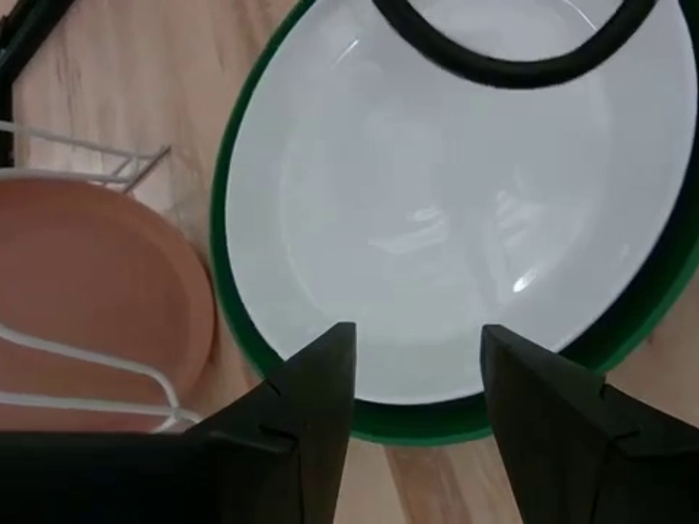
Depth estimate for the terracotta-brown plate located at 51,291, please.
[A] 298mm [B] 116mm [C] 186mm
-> A
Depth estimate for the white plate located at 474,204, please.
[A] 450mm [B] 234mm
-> B
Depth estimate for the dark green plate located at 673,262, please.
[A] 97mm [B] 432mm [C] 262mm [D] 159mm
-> D
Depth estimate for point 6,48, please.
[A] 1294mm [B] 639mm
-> B
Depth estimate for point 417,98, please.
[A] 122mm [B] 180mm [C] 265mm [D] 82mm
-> C
